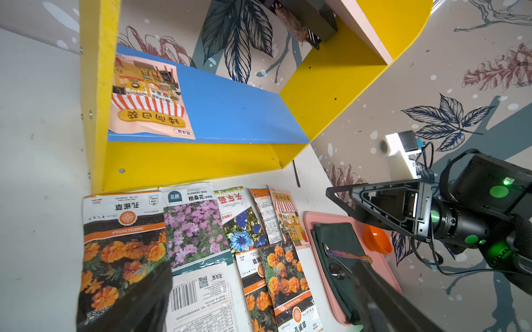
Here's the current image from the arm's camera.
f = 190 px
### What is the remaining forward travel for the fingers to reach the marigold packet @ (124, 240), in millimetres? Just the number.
148

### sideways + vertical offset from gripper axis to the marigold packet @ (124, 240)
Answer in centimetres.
left 21.6; down 14.7

